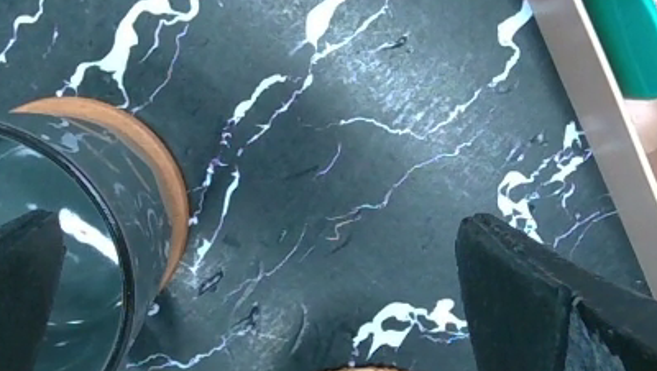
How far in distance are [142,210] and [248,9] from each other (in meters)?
0.099

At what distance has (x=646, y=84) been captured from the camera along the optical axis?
0.753 ft

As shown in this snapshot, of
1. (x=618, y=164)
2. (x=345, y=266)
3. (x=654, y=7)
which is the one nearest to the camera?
(x=654, y=7)

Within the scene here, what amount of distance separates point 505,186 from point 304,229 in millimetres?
80

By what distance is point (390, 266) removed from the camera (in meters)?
0.285

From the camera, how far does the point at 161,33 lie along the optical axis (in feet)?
0.873

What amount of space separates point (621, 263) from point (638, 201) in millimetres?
40

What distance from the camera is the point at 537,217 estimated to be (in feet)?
0.934

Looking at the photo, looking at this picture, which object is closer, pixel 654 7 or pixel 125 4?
pixel 654 7

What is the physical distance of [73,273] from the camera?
0.270 meters

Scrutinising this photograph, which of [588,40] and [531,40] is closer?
[588,40]

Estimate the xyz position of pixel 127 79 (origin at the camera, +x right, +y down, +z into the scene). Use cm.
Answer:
(-7.8, -4.1, 26.9)

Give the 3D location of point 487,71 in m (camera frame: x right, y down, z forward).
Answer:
(0.060, -0.044, 0.275)

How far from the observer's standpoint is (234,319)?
0.935ft

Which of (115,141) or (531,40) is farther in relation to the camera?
(531,40)

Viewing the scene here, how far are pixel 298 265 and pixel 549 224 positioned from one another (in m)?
0.100

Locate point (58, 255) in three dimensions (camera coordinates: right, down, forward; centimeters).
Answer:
(-5.6, 1.4, 14.6)

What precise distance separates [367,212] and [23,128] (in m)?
0.140

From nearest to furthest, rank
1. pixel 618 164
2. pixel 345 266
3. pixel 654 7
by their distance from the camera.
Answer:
pixel 654 7
pixel 618 164
pixel 345 266

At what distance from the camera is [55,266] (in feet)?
0.474

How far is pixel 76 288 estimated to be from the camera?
0.269 metres

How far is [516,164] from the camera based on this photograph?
0.922 feet

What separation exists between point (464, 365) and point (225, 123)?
5.33 inches
